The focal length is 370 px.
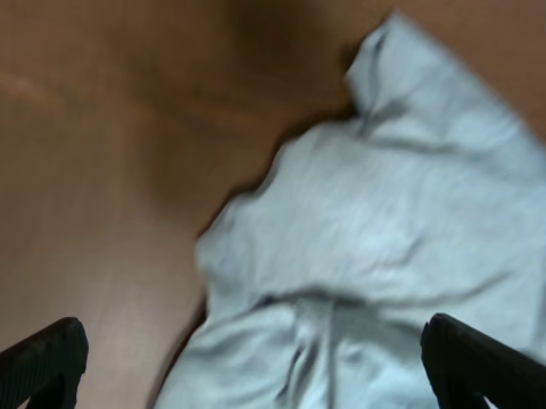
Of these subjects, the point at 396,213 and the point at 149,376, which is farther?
the point at 396,213

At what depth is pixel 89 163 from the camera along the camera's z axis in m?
0.212

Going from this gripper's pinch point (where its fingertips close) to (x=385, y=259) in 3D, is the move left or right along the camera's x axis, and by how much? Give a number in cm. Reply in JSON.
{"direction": "right", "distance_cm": 8.1}

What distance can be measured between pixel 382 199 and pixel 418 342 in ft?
0.341

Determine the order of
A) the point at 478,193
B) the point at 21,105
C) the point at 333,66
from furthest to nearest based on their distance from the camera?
the point at 478,193 > the point at 333,66 > the point at 21,105

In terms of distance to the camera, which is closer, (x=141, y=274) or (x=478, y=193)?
(x=141, y=274)

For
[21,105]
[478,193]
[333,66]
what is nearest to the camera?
[21,105]

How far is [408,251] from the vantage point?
259mm

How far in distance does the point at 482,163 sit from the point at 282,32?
169 millimetres

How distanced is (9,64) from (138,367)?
192 mm

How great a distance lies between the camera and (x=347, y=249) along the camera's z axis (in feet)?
0.817

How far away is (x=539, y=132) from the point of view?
0.927ft

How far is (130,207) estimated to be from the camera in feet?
0.713

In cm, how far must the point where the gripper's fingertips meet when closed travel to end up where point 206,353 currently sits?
15.1

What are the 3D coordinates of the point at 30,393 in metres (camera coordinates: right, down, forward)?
(-0.048, 0.038, 0.070)

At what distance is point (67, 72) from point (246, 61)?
0.106m

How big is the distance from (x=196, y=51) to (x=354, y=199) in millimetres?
138

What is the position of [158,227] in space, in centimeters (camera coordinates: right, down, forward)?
(-7.0, 1.4, 22.1)

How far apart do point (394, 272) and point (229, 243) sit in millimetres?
115

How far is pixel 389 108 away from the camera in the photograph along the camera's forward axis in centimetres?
25.4

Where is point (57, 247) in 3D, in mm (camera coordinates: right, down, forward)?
(-126, 25, 208)

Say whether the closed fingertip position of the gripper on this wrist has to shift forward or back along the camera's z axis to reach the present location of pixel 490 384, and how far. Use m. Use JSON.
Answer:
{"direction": "back", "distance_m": 0.023}

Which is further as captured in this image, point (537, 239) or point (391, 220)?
point (537, 239)

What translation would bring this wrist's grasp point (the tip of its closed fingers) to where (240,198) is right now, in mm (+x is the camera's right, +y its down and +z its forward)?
(-15, -38, 137)

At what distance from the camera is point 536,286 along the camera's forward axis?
284 millimetres

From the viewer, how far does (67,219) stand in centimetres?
20.9

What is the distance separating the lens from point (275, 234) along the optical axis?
238 mm
